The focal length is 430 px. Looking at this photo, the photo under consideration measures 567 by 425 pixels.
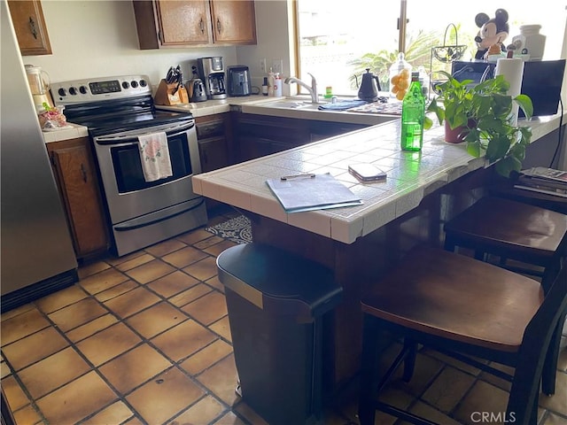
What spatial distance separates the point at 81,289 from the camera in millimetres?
2570

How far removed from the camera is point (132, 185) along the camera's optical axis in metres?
2.87

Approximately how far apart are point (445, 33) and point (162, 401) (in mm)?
2688

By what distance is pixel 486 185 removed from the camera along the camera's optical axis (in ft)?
6.80

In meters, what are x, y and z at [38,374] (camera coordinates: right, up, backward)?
(-1.09, -0.72, -1.89)

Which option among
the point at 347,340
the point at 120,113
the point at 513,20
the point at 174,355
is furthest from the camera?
the point at 120,113

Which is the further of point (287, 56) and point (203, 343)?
point (287, 56)

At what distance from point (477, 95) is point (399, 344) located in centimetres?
109

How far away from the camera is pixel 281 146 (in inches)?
123

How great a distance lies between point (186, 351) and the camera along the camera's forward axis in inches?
77.9

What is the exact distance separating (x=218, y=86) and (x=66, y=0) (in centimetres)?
125

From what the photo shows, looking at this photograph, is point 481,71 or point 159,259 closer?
point 481,71

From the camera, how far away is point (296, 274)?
1280 millimetres

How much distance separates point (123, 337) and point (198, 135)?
166 centimetres

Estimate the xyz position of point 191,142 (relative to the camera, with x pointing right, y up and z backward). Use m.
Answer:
(-0.68, 0.52, -3.14)

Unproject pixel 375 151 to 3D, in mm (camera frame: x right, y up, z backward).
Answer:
(350, 231, -1624)

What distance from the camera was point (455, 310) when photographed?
1157 millimetres

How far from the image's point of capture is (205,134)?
10.7 feet

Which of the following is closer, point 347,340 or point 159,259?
point 347,340

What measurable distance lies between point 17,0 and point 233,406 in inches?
98.9

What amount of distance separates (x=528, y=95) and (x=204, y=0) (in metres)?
2.45

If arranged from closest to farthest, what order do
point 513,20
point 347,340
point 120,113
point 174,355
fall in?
1. point 347,340
2. point 174,355
3. point 513,20
4. point 120,113

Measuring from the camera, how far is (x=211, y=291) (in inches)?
96.3
